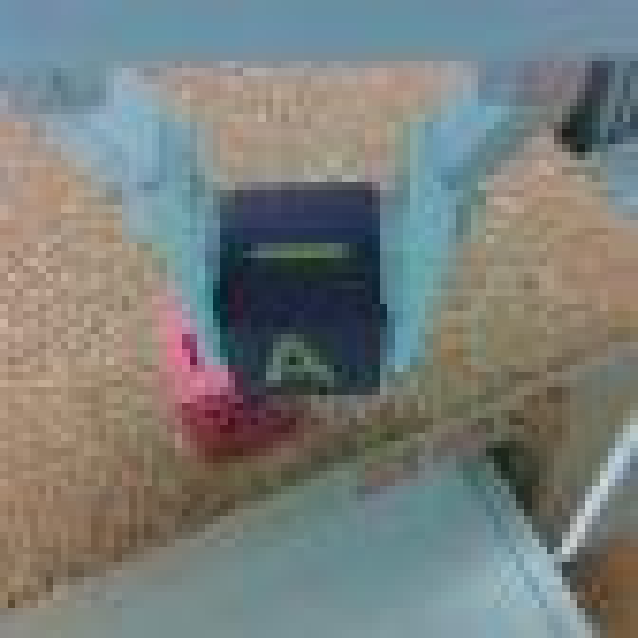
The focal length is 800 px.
I'd like the distance from the camera to the point at (307, 148). No need to be exact. Tell me briefly. -> It's 325 millimeters away.
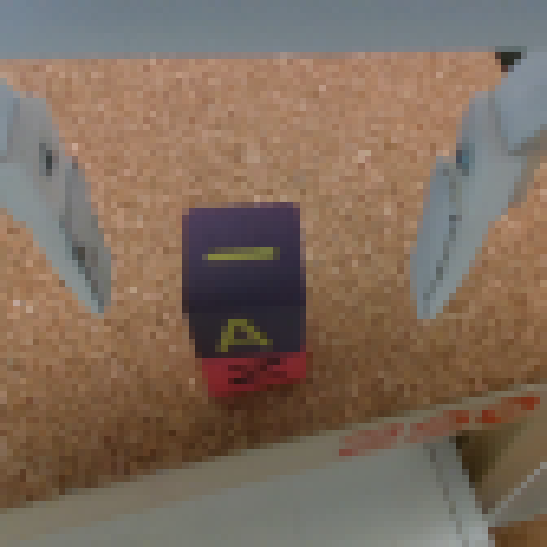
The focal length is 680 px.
I'd like the distance from the camera to the point at (348, 146). No need to be exact. Tell me briefly. -> It's 315 millimeters away.
